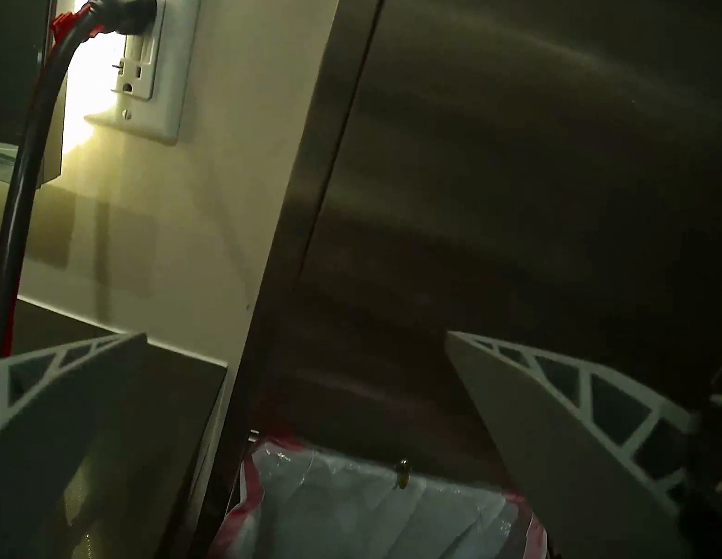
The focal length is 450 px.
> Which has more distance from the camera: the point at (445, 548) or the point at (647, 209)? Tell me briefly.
Farther: the point at (445, 548)
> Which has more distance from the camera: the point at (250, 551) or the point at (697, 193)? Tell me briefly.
Farther: the point at (250, 551)
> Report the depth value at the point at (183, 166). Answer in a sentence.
It's 32.0 centimetres away.
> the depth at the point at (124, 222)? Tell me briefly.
33.6 centimetres.
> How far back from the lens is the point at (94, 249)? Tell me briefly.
34.5 centimetres from the camera.
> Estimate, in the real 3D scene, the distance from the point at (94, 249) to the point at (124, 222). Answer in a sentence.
It's about 4.0 centimetres.
